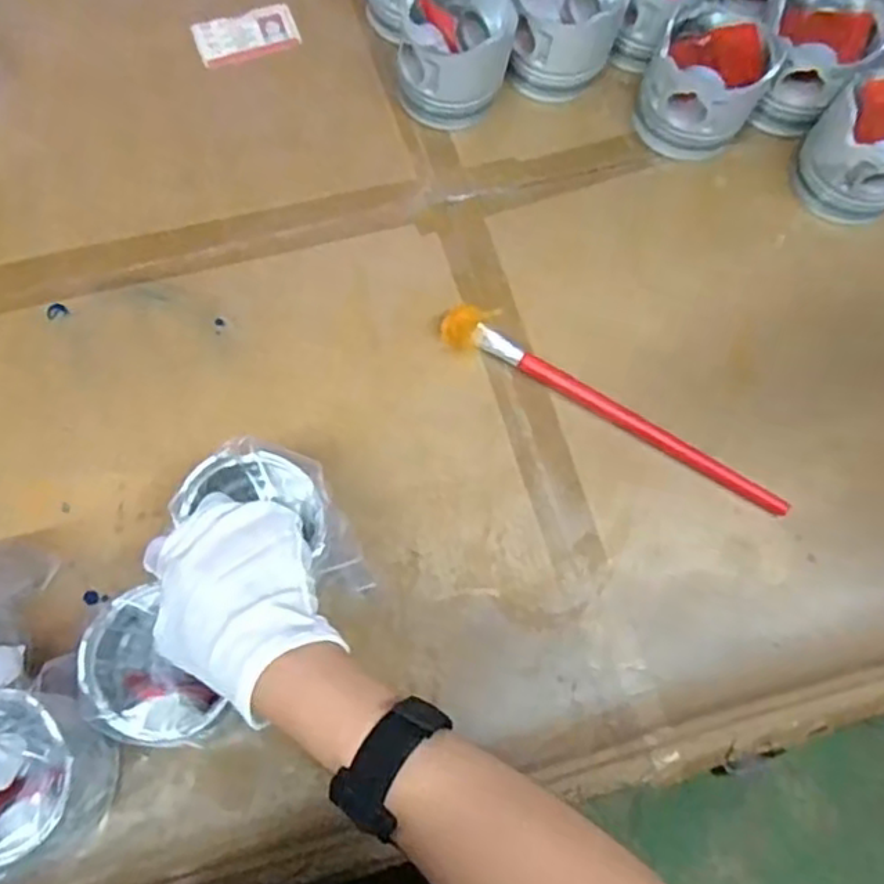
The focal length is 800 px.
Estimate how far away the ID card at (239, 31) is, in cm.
72.1
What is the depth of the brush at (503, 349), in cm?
58.9
